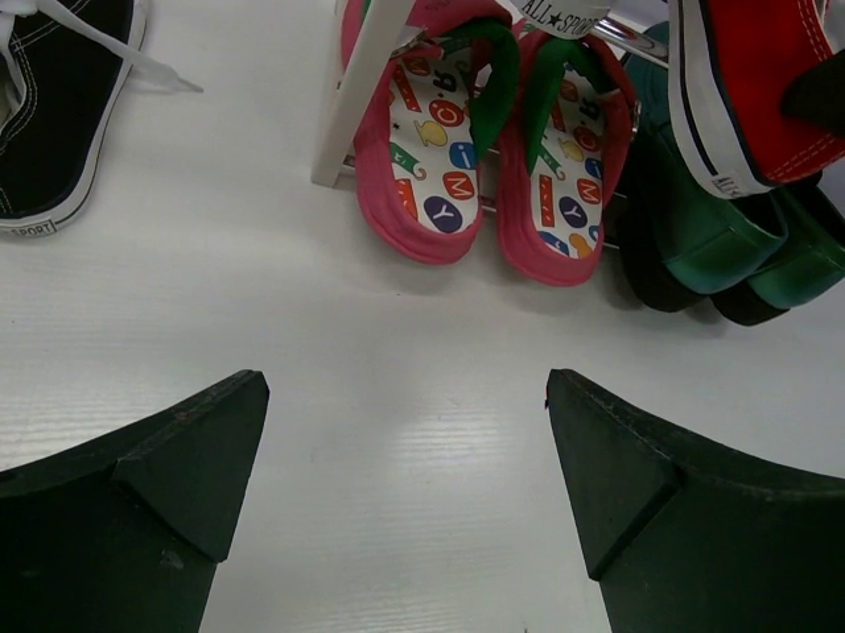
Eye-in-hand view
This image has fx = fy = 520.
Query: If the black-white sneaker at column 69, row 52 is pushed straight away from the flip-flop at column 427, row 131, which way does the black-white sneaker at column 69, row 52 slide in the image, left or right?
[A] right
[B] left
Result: [B]
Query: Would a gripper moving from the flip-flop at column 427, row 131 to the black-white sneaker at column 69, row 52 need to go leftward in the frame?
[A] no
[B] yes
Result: [B]
